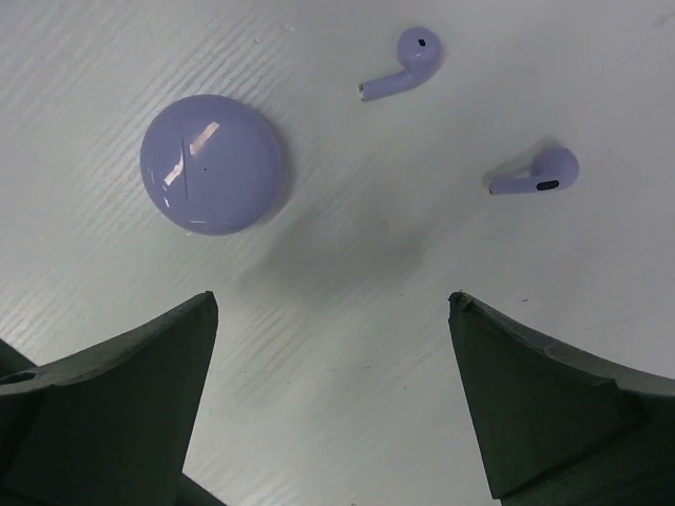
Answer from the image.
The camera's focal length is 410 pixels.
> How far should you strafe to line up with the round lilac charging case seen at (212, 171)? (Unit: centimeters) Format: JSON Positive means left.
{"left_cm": 4.0}
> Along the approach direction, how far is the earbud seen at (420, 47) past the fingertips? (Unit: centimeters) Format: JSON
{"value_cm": 5.9}
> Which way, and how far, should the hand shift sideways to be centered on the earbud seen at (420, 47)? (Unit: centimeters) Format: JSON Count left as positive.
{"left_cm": -3.0}
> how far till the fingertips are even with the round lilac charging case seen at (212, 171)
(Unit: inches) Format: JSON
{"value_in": 1.1}
